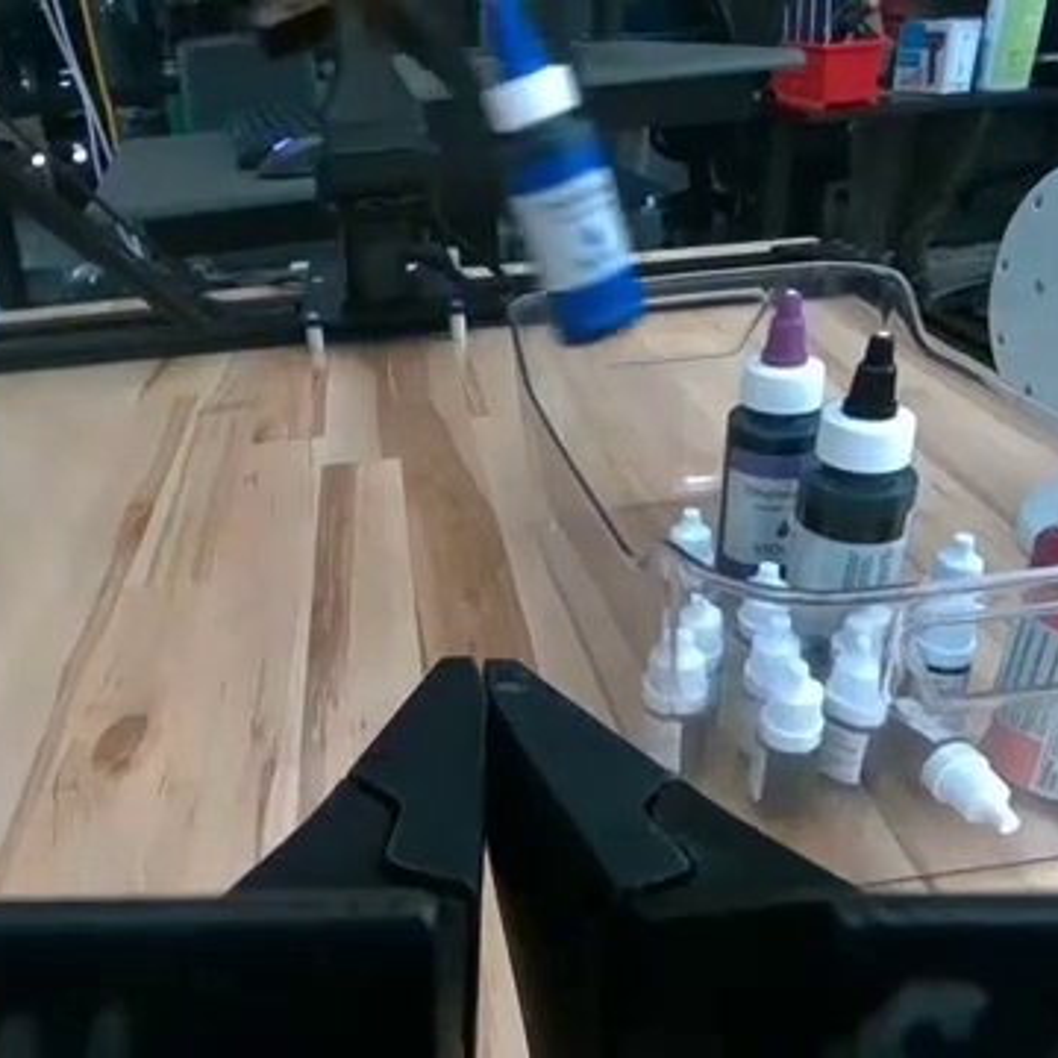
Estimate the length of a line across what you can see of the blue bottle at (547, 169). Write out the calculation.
Actual span ≈ 3.6 cm
Opposite edges: (505, 185), (602, 149)
Span in the image = √((602 - 505)² + (185 - 149)²) = 103 px
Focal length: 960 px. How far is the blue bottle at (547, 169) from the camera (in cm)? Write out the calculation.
Distance from the camera = focal length · actual span / span in the image = 960 · 3.6 / 103 = 33.6 cm
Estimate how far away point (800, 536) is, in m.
0.310
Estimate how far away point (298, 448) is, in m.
0.562
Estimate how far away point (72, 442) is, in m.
0.597
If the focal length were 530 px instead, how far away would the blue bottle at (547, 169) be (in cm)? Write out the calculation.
Distance from the camera = focal length · actual span / span in the image = 530 · 3.6 / 103 = 18.5 cm
